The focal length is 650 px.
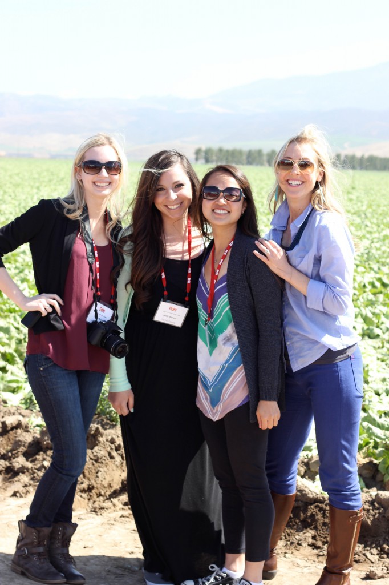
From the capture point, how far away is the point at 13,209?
20.2 m

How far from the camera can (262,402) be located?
2828 millimetres

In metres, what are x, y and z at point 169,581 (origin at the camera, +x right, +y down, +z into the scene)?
(-0.13, 1.49, 3.34)

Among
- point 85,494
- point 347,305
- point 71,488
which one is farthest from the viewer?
point 85,494

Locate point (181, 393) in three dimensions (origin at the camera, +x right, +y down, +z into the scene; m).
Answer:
(-0.07, 0.51, 3.28)

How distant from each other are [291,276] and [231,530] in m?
1.24

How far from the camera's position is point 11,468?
4.71m

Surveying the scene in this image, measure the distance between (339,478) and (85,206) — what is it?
1.77 meters

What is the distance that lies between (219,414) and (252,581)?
2.53ft

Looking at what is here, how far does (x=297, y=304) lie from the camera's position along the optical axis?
113 inches

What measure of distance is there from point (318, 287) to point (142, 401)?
115 centimetres

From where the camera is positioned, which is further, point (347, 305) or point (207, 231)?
point (207, 231)

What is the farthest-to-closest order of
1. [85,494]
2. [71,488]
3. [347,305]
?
[85,494]
[71,488]
[347,305]

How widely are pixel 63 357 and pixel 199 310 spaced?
68 centimetres

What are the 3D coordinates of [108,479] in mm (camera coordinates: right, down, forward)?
(-593, 1290, 4457)

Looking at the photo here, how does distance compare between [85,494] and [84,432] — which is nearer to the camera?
[84,432]

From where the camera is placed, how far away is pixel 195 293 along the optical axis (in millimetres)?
3209

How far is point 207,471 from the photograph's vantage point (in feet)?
11.1

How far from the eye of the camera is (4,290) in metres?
3.13

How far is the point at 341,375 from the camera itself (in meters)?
2.84

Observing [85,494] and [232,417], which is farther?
[85,494]

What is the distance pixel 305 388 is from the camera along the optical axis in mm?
2949

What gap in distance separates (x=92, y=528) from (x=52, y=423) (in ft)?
4.25
